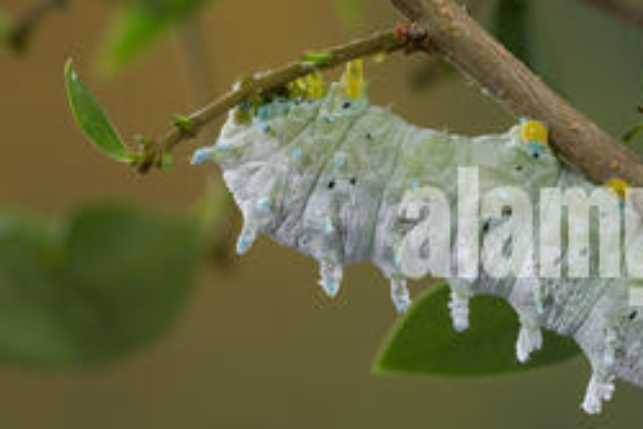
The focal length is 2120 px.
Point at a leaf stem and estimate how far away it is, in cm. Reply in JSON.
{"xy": [276, 80], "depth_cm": 21.8}
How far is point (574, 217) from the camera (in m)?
0.228
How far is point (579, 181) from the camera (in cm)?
22.8
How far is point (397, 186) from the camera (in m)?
0.236
